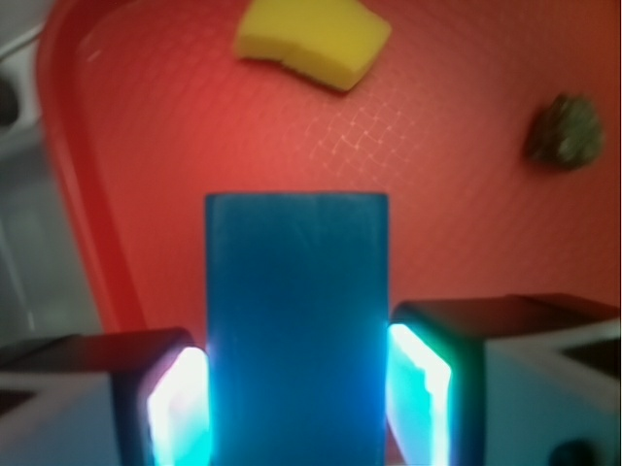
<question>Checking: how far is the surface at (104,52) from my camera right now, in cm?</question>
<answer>15.4 cm</answer>
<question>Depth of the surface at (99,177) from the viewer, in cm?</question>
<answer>16.6 cm</answer>
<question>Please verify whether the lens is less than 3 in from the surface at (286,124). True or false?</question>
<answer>false</answer>
